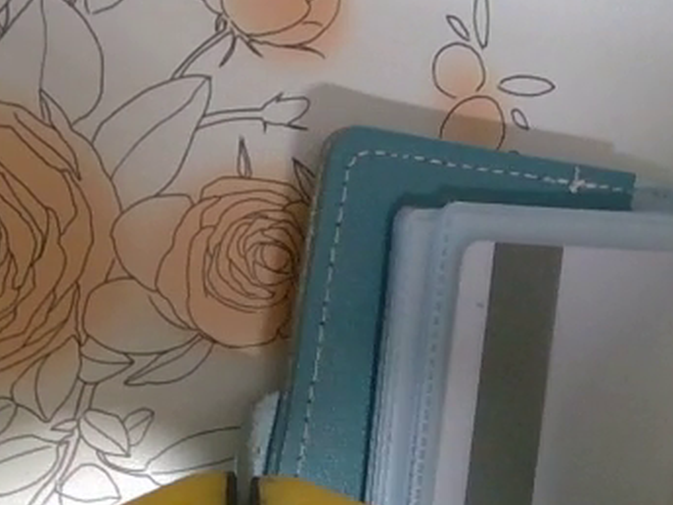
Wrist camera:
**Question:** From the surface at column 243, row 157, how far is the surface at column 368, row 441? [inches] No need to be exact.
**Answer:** 2

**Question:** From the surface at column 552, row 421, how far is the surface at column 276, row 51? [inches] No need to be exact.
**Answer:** 3

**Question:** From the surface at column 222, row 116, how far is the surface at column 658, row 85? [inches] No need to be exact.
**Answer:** 3

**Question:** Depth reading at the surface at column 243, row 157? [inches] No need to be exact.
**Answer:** 4

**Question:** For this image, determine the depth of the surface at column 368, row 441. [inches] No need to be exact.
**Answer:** 5

